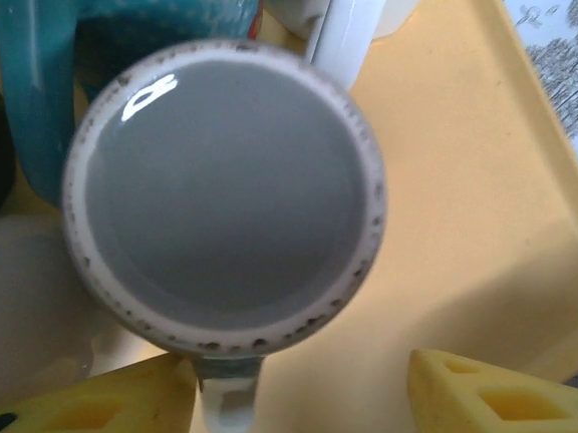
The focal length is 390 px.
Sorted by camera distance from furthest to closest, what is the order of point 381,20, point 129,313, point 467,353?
1. point 467,353
2. point 381,20
3. point 129,313

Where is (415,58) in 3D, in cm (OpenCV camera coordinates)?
(5.7, -7.1, 17.6)

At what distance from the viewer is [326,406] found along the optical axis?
169 mm

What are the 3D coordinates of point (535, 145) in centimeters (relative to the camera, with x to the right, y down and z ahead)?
(11.6, -3.3, 18.2)

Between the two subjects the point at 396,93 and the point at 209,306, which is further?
the point at 396,93

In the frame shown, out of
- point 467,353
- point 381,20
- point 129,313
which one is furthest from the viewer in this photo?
point 467,353

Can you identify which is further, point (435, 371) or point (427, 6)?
point (427, 6)

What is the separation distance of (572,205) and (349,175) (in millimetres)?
171

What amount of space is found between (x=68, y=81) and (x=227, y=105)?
0.05 metres

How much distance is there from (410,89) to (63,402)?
0.553 feet

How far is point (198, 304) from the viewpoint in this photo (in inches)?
2.43

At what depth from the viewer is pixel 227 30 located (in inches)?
4.09

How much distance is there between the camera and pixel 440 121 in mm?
177

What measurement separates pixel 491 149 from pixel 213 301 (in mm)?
165

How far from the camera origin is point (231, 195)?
6.2 centimetres

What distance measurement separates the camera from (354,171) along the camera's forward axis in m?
0.07

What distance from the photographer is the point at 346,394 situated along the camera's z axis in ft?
0.56

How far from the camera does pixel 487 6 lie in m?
0.17

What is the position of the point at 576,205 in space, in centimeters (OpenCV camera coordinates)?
(13.6, -0.5, 18.1)

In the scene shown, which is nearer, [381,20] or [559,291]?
[381,20]

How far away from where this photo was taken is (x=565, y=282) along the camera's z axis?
0.18 meters

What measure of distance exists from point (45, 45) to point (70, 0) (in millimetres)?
10

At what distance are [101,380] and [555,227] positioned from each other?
7.83 inches
